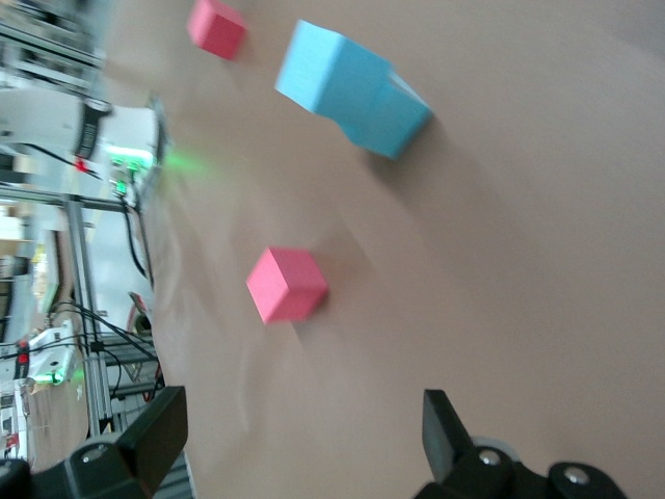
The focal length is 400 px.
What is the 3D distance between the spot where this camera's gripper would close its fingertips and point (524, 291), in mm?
209

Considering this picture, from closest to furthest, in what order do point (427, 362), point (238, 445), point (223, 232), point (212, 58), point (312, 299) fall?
1. point (427, 362)
2. point (312, 299)
3. point (238, 445)
4. point (223, 232)
5. point (212, 58)

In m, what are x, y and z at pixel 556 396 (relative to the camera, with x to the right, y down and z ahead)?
(0.157, 0.103, 0.283)

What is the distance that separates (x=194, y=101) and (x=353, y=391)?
0.598m

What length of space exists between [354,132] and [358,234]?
112 millimetres

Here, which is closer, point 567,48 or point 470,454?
point 470,454

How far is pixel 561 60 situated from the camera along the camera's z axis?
11.45 inches

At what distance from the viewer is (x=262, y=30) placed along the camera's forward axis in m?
0.585

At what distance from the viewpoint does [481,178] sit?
0.332 metres

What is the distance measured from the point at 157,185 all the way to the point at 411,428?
28.73 inches

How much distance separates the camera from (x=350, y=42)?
0.294 m

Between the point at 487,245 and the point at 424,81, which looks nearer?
the point at 487,245

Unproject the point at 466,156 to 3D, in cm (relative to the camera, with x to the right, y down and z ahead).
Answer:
(11.2, -8.1, 34.3)

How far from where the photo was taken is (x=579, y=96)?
28.1 cm

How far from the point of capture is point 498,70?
1.068ft

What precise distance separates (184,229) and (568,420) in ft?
2.186

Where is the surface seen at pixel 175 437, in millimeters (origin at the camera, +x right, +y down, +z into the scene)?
(-56, 65, 139)

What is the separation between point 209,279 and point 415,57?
1.520 feet

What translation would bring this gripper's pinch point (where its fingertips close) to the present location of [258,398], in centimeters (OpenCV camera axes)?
(-9.4, 14.2, 38.5)

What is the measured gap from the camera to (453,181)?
35.0 cm

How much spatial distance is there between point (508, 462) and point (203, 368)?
0.641 m

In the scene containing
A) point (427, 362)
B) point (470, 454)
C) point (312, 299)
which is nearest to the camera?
point (470, 454)

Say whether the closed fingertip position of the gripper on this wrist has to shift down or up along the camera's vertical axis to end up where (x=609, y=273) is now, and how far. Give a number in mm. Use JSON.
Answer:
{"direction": "up", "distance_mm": 45}

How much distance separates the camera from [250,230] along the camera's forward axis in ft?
1.904

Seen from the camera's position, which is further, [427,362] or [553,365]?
[427,362]

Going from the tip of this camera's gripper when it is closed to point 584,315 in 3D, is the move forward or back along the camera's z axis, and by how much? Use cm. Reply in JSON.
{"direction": "forward", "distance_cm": 10.9}

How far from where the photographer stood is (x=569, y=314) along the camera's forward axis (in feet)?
0.915
